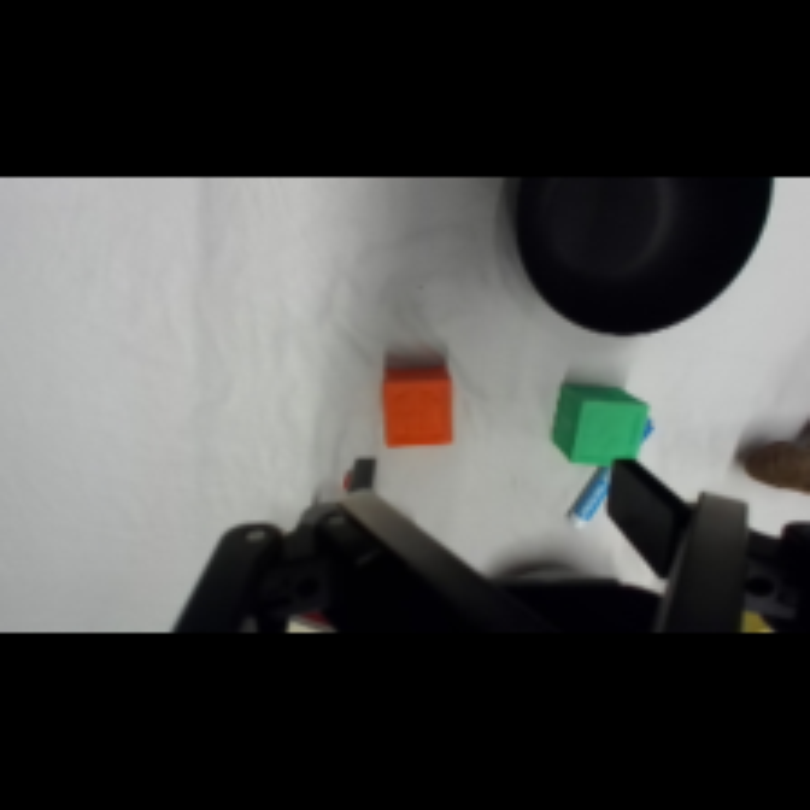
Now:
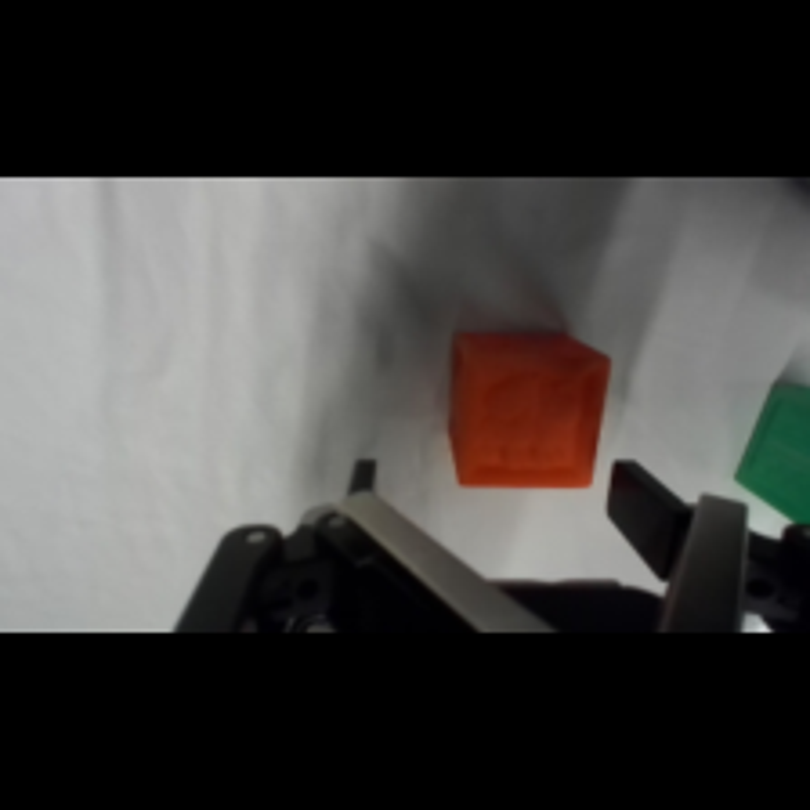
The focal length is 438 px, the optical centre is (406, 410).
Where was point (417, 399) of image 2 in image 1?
[367, 404]
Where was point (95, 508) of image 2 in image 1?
[186, 479]
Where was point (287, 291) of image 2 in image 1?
[293, 351]
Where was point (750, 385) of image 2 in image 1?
[546, 386]
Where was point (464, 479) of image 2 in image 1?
[389, 443]
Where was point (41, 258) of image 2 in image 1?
[161, 342]
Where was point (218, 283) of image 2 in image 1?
[256, 349]
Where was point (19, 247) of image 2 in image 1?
[150, 337]
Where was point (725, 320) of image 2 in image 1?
[525, 352]
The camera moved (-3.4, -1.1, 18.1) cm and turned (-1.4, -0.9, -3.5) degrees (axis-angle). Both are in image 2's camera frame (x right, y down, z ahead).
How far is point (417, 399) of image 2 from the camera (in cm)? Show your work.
Same point in image 1: (367, 404)
Lens distortion: small
With the camera's turn undone = (367, 404) rotated by (1.4, 0.9, 3.5) degrees = (375, 391)
Shift in x = 375 - 417 = -42 px
Pixels from centre = 375 - 406 = -31 px
Depth = (focal length × move right - pixels from centre × move ahead) / shift = (438 × (-3.4) - (-31) × 18.1) / (-42) = (-1489.2 - (-561.1)) / (-42) = -928.1 / (-42) = 22.1 cm
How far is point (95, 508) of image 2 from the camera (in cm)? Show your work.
Same point in image 1: (186, 479)
Lens distortion: small
With the camera's turn undone = (186, 479) rotated by (1.4, 0.9, 3.5) degrees = (192, 454)
Shift in x = 192 - 95 = 97 px
Pixels from centre = 192 - 406 = -214 px
Depth = (focal length × move right - pixels from centre × move ahead) / shift = (438 × (-3.4) - (-214) × 18.1) / 97 = (-1489.2 - (-3873.4)) / 97 = 2384.2 / 97 = 24.6 cm
